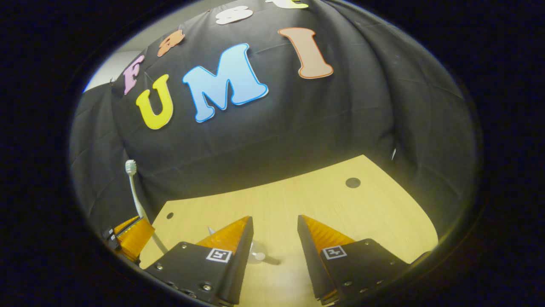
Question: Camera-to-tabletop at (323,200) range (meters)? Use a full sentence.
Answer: The picture puts the tabletop at (323,200) at a depth of 0.412 meters.

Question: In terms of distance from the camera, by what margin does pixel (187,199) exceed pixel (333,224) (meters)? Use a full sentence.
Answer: How much farther pixel (187,199) is than pixel (333,224) from the camera: 0.271 meters.

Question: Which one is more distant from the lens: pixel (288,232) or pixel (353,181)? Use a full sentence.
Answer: Between pixel (288,232) and pixel (353,181), the greater distance from the camera belongs to pixel (353,181).

